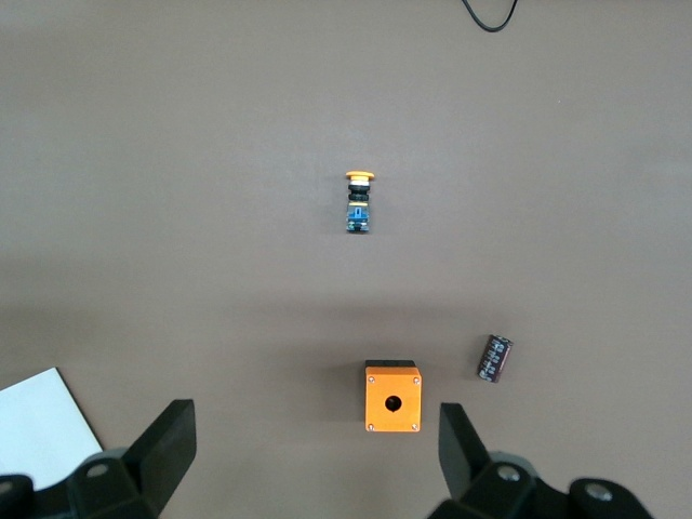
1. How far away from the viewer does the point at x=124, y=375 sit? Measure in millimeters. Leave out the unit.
617
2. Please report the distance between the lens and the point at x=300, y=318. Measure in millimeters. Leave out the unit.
606
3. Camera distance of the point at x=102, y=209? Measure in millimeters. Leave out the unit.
596
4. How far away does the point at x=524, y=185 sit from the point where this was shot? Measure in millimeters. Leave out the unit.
585
